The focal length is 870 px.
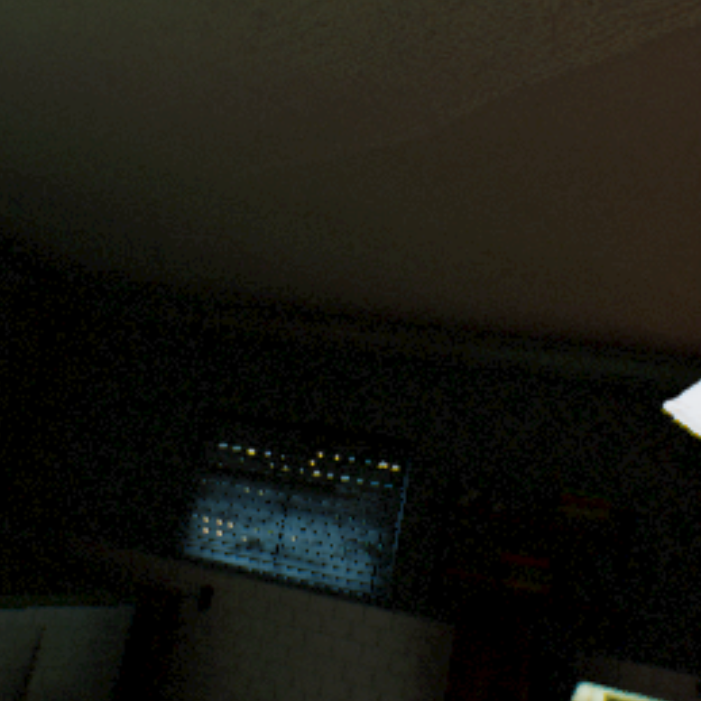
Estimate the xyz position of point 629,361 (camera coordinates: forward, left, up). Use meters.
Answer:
(6.13, -1.95, -0.05)

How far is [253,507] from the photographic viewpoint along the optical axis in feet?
22.2

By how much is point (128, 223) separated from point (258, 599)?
2947 millimetres

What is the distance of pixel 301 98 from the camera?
3.42 meters

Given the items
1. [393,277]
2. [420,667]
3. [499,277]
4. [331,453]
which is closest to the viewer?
[499,277]

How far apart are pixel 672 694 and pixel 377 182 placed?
151 inches

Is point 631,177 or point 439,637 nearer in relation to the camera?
point 631,177

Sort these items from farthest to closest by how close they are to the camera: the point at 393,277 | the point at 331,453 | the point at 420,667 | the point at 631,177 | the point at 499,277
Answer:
the point at 331,453, the point at 420,667, the point at 393,277, the point at 499,277, the point at 631,177

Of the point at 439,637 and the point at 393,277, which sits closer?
the point at 393,277

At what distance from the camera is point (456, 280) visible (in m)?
5.33

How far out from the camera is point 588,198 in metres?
3.83

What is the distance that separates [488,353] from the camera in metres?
6.46

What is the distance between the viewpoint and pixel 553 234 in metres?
4.31

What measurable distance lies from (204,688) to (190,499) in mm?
1376

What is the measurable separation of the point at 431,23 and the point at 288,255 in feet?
9.42

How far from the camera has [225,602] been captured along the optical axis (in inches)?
260

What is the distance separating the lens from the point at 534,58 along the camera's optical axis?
112 inches

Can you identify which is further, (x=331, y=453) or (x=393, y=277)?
(x=331, y=453)

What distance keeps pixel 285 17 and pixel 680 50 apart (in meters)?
1.29

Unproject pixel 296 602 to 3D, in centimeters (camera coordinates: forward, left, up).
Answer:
(647, 40, -180)

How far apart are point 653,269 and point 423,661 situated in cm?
319

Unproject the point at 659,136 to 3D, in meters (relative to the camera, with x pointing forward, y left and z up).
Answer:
(3.19, -1.15, 0.81)

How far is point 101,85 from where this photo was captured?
11.9 ft
